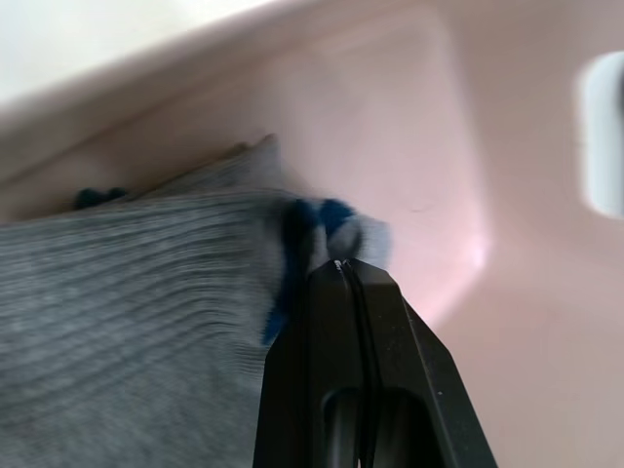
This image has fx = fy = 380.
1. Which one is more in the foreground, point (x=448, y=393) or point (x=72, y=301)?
Point (x=448, y=393)
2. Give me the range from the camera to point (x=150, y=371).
4 inches
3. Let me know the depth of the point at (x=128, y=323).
3 inches
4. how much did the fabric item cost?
can't tell from the photo.
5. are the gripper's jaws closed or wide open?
they look closed, with the tips together.
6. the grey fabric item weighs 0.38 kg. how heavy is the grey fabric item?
it weighs 0.38 kg.
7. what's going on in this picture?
a black gripper is reaching down to a grey ribbed piece of fabric with blue bits, lying in a pale pink container.
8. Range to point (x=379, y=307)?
3 inches
